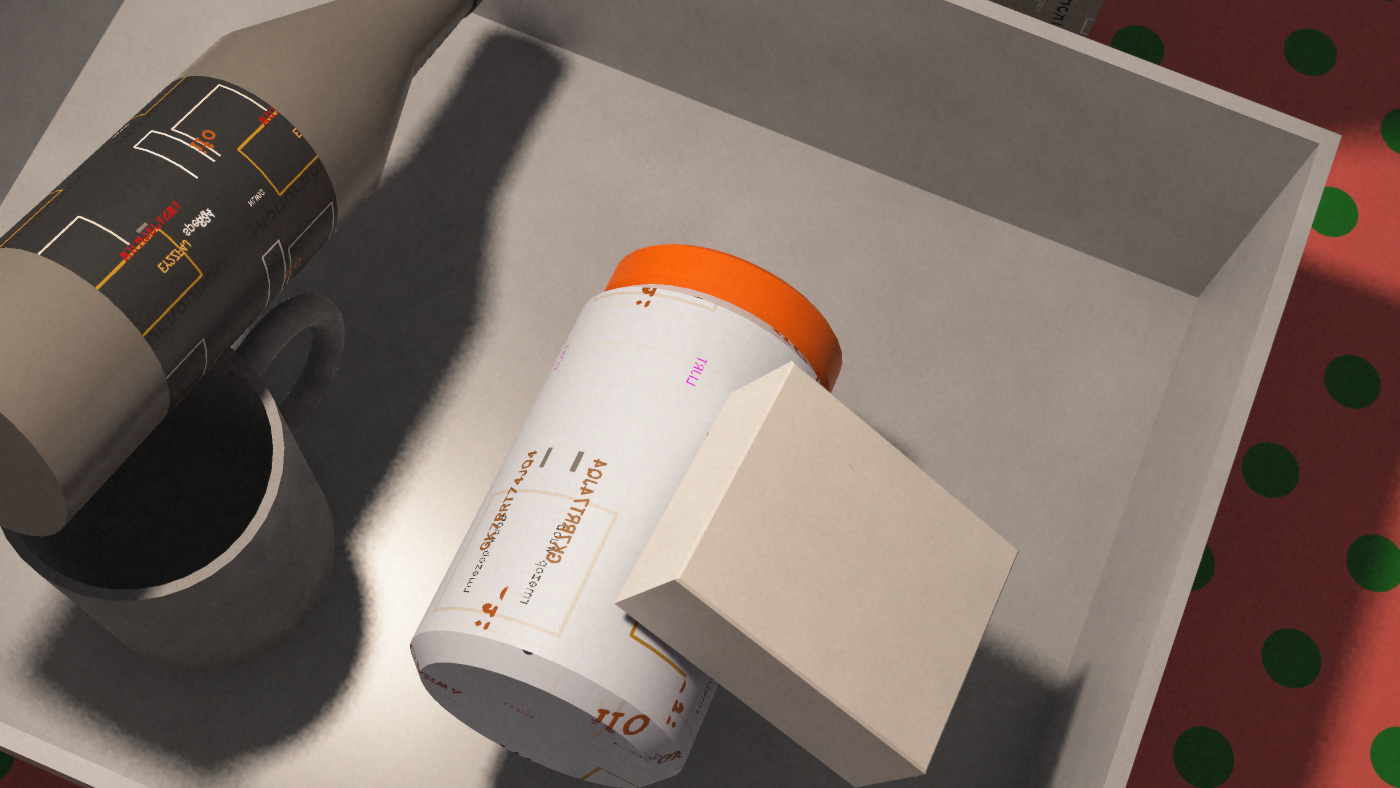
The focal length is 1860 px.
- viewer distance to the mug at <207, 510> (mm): 598
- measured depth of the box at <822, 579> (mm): 465
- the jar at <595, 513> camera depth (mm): 485
